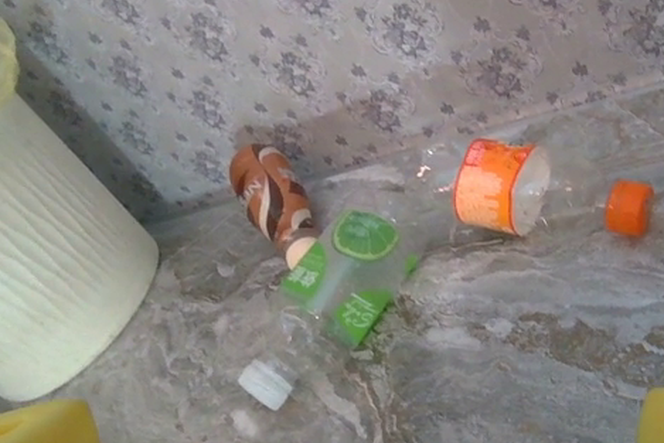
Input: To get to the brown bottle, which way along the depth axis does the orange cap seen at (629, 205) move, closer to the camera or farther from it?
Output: farther
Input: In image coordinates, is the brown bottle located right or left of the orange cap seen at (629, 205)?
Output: left
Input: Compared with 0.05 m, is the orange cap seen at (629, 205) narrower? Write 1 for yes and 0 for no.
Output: 1
